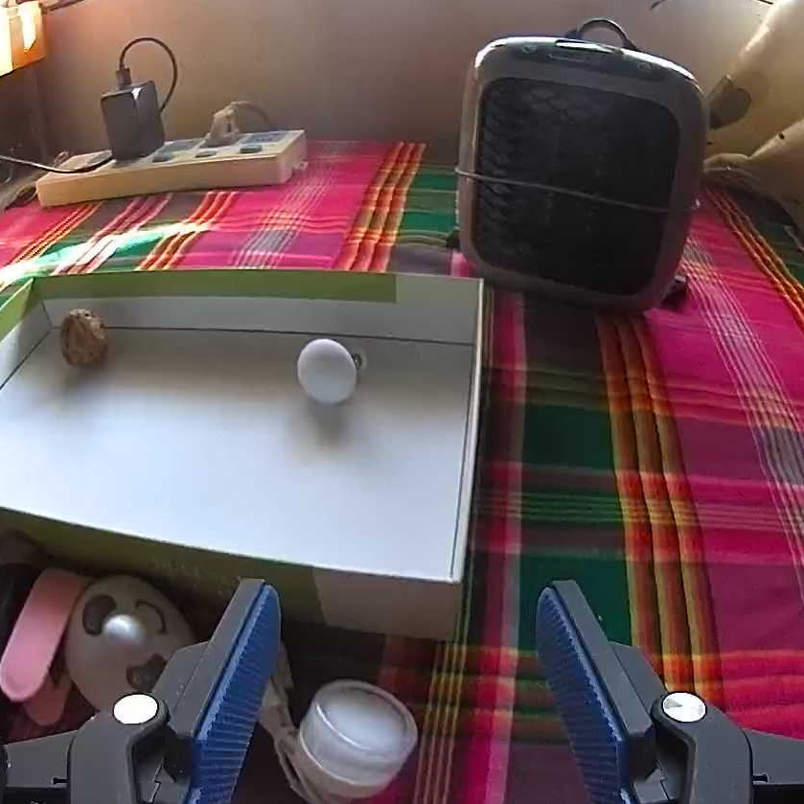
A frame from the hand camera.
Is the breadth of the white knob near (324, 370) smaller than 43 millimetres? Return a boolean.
true
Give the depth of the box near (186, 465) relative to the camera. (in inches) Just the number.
8.6
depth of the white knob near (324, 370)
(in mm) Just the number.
228
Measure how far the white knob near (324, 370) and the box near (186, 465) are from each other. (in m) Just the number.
0.065
